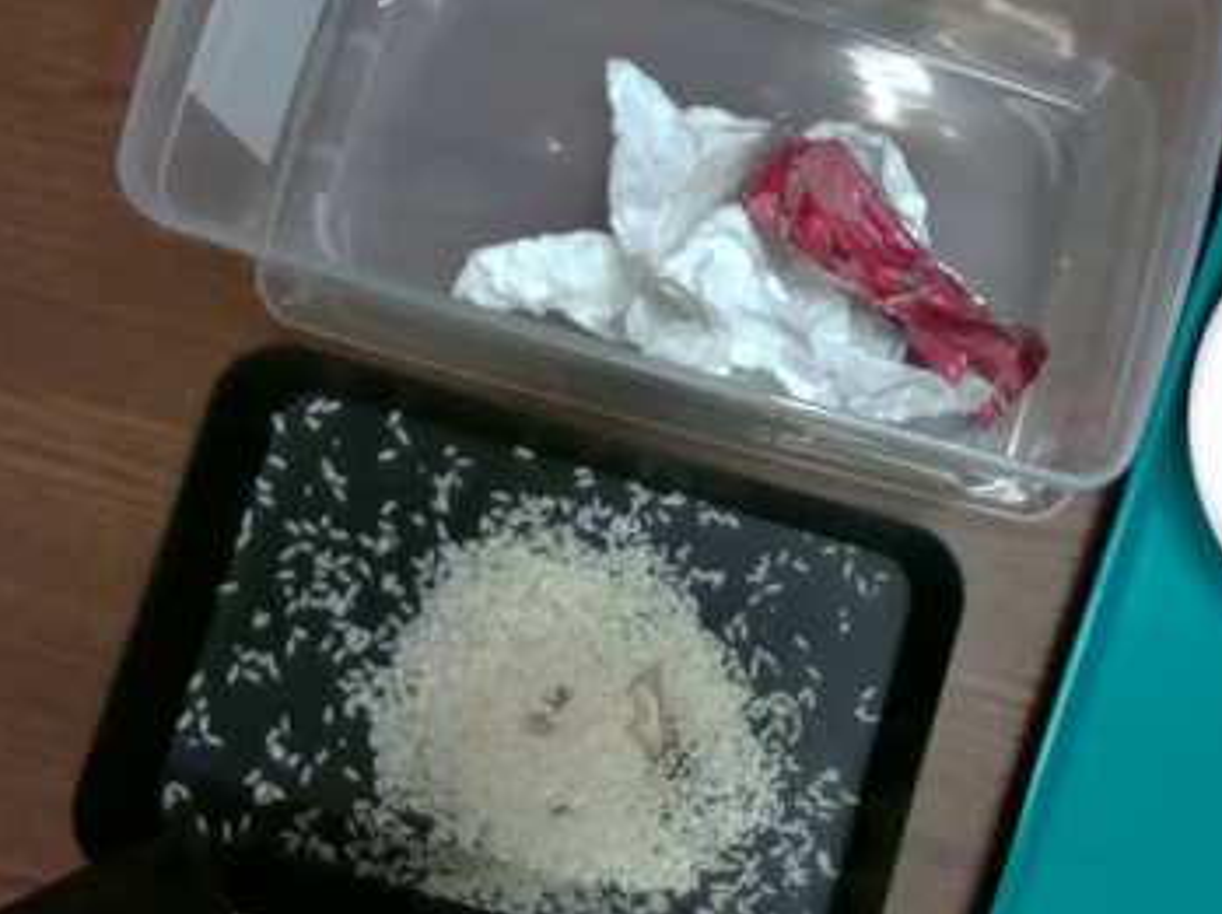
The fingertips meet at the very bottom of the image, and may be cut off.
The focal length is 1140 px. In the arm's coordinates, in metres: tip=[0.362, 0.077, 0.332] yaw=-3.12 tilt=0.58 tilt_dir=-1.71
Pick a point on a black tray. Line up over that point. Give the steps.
Black tray: pixel (292, 891)
Going straight down, the gripper lands at: (671, 678)
Gap right in the image: about -0.134 m
Gap up in the image: about -0.078 m
Image right, in the arm's axes = (cos(yaw), sin(yaw)) = (cos(-3.12), sin(-3.12)) = (-1.000, -0.022)
Image up, in the arm's axes = (-sin(yaw), cos(yaw)) = (0.022, -1.000)
Move = gap right * image right + gap up * image up = -0.134 * (-1.000, -0.022) + (-0.078) * (0.022, -1.000) = (0.132, 0.081) m
Target = tip + move = (0.362, 0.077) + (0.132, 0.081) = (0.494, 0.158) m
Length of the move = sqrt(0.132^2 + 0.081^2) = 0.155 m
Lined up to begin with (within 0.02 m)? 0.155 >= 0.02, so no
